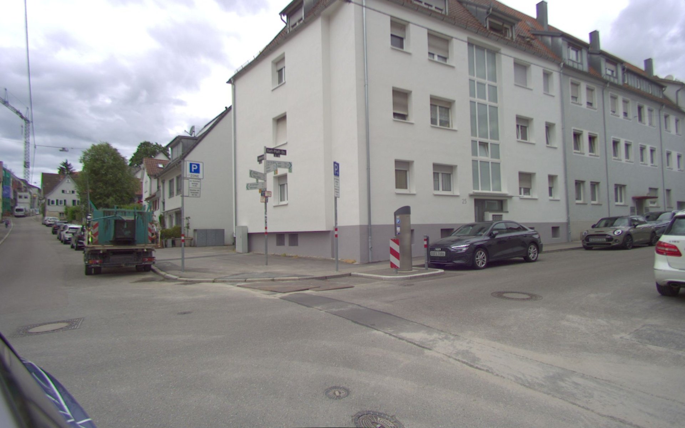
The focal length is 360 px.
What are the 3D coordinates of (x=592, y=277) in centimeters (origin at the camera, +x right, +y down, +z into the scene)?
(597, 147, 833)

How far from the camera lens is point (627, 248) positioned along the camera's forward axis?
14.7 metres

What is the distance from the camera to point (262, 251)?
18.0 meters

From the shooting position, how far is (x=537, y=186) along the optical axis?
18.2 m

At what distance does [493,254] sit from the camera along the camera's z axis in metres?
10.8

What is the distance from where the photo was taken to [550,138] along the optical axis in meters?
19.4

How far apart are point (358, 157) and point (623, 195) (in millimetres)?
20871

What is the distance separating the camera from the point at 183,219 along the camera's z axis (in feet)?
85.8

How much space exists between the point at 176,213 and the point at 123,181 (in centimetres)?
2587

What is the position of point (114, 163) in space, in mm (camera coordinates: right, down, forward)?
(-29353, -6286, 46864)

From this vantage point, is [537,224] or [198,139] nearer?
[537,224]

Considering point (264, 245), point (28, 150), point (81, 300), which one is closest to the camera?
point (81, 300)

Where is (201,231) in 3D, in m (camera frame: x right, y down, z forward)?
(-10.24, 1.36, 26.85)

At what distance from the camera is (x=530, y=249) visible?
11.8 meters

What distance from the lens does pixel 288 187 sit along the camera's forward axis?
15.9m

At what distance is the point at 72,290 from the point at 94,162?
144 ft

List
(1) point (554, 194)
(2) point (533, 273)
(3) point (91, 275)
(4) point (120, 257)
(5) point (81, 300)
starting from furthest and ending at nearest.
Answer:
(1) point (554, 194) → (4) point (120, 257) → (3) point (91, 275) → (2) point (533, 273) → (5) point (81, 300)

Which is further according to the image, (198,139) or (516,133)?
(198,139)

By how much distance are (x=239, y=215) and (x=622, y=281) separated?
16465 millimetres

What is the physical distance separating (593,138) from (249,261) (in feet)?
70.5

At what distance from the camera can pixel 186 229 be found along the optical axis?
85.9 feet

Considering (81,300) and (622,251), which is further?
(622,251)

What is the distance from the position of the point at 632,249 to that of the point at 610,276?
903cm
